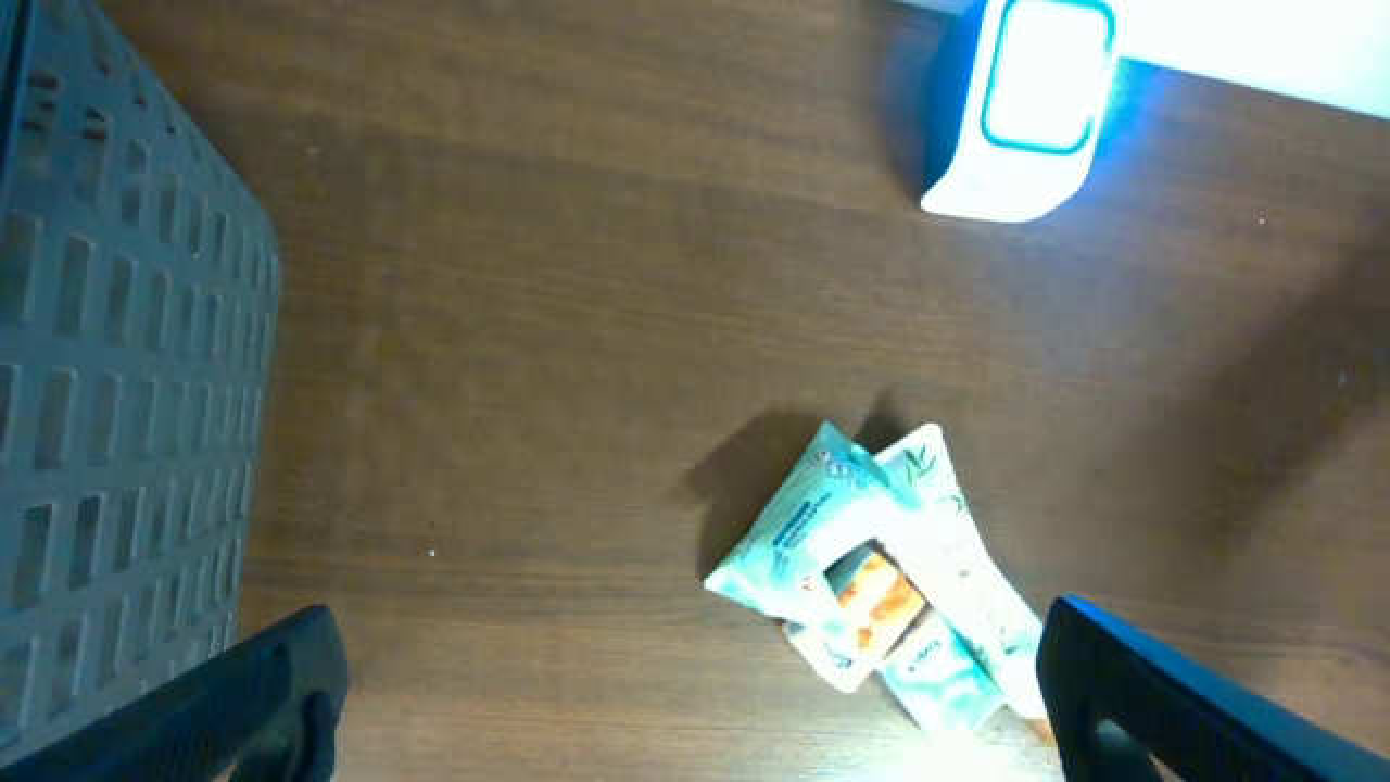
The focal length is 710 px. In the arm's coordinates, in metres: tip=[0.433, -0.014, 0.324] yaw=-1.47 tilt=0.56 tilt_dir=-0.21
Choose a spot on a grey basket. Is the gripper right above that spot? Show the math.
Grey basket: pixel (137, 237)
Spot straight below the gripper: (588, 489)
Offset right in the picture: about -0.152 m
Offset up in the picture: about 0.091 m
Picture right, in the arm's axes = (cos(yaw), sin(yaw)) = (cos(-1.47), sin(-1.47)) = (0.101, -0.995)
Picture up, in the arm's axes = (-sin(yaw), cos(yaw)) = (0.995, 0.101)
Move = offset right * picture right + offset up * picture up = -0.152 * (0.101, -0.995) + 0.091 * (0.995, 0.101) = (0.075, 0.160) m
Goal = tip + move = (0.433, -0.014) + (0.075, 0.160) = (0.508, 0.146) m
Length of the move = sqrt(0.075^2 + 0.160^2) = 0.177 m
Lined up (within 0.02 m)? 0.177 >= 0.02, so no
